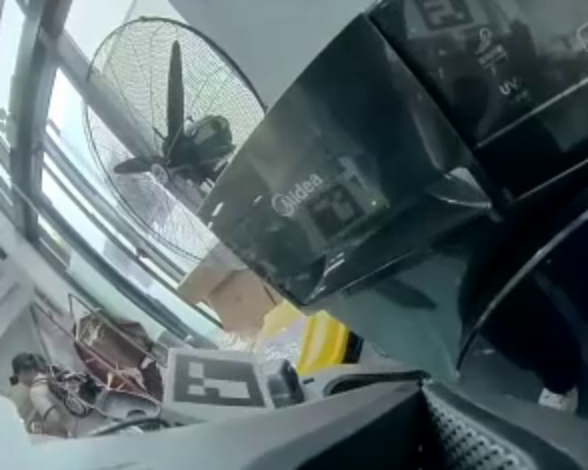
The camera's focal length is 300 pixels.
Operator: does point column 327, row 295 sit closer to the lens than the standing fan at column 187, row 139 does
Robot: Yes
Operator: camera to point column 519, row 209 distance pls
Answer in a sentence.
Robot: The distance from the camera to point column 519, row 209 is 140 mm.
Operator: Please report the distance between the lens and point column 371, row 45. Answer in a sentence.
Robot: Relative to the camera, point column 371, row 45 sits at a depth of 127 mm.
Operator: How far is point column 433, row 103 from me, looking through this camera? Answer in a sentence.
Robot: The camera depth at point column 433, row 103 is 126 mm.
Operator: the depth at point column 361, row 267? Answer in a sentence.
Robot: From the lens, point column 361, row 267 is about 209 mm away.
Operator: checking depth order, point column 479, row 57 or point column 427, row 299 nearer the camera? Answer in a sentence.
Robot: Measured from the camera, the closer of point column 479, row 57 and point column 427, row 299 is point column 479, row 57.
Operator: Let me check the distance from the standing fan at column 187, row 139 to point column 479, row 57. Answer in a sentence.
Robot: From the standing fan at column 187, row 139 to point column 479, row 57 it is 889 mm.
